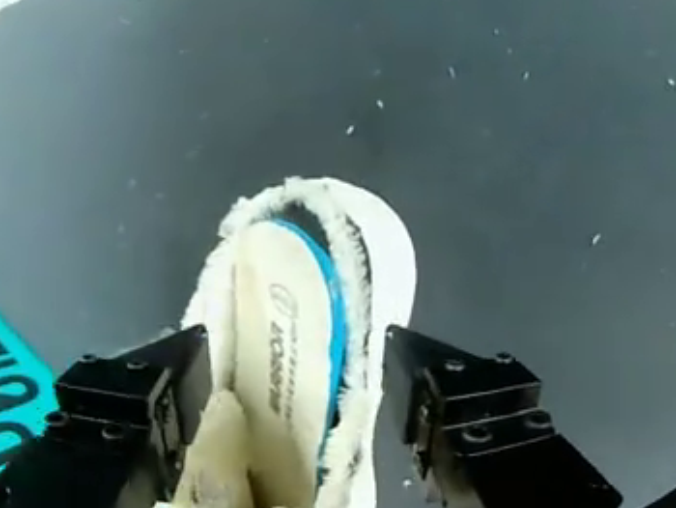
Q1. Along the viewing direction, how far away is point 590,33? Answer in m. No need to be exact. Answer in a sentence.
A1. In camera coordinates, point 590,33 has a depth of 0.13 m.

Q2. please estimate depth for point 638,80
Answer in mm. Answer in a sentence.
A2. From the lens, point 638,80 is about 125 mm away.

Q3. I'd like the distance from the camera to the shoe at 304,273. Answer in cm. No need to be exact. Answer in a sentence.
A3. The distance from the camera to the shoe at 304,273 is 13 cm.

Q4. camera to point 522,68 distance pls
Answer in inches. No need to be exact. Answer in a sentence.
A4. From the lens, point 522,68 is about 6 in away.

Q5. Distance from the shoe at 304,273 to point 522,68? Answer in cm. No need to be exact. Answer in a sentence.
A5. The straight-line distance between point 522,68 and the shoe at 304,273 is 12 cm.

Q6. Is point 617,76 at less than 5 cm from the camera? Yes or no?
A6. no

